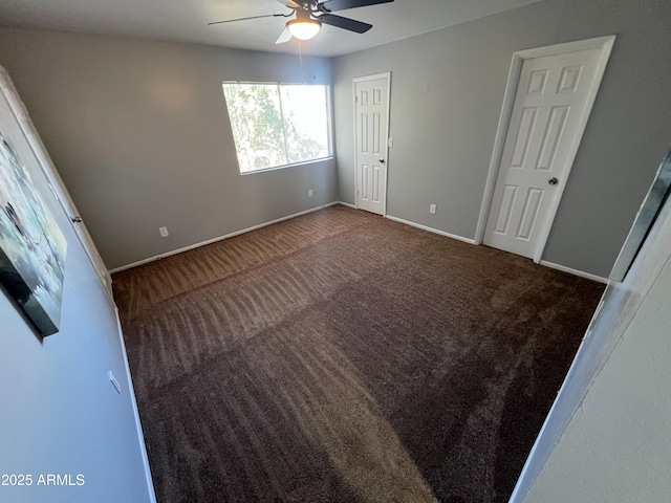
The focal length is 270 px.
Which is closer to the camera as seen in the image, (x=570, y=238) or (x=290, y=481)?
(x=290, y=481)

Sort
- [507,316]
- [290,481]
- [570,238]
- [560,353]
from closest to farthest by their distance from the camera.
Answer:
[290,481]
[560,353]
[507,316]
[570,238]

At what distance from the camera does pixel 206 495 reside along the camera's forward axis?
1246mm

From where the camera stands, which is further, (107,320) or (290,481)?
(107,320)

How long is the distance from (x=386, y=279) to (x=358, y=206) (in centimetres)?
228

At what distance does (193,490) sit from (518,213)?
3538 millimetres

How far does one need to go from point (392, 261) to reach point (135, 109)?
128 inches

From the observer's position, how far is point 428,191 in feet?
11.8

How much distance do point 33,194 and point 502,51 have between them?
3.68 metres

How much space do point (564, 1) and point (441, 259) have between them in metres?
2.37

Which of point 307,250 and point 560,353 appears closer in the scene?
point 560,353

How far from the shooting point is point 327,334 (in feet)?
6.88

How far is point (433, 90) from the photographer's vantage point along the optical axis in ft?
10.3

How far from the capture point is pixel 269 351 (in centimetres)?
198

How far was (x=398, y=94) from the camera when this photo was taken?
137 inches

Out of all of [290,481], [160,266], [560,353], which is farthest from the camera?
[160,266]

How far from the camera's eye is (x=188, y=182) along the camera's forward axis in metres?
3.36

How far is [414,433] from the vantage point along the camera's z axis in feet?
4.75

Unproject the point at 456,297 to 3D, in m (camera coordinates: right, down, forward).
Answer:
(1.11, 0.42, 2.44)

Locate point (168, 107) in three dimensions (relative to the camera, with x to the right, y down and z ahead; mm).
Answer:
(-1888, -1627, 2998)

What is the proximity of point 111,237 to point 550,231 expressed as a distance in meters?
4.76

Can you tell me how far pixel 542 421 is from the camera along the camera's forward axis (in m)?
1.46

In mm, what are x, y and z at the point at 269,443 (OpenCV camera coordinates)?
(-352, 1033, 1427)
